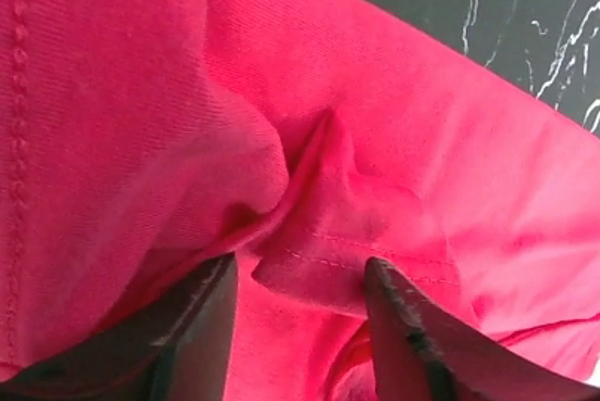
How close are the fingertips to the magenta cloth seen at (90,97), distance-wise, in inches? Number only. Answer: 3.2
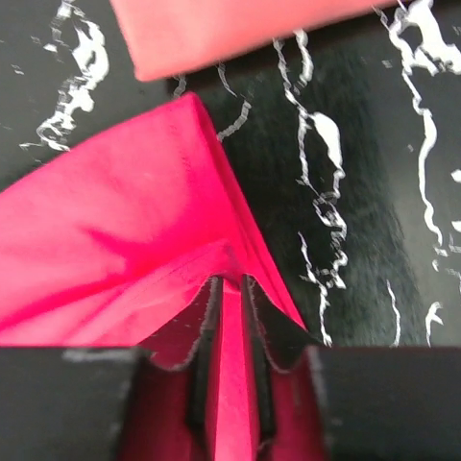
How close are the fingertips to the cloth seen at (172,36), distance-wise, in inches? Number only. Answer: 4.1
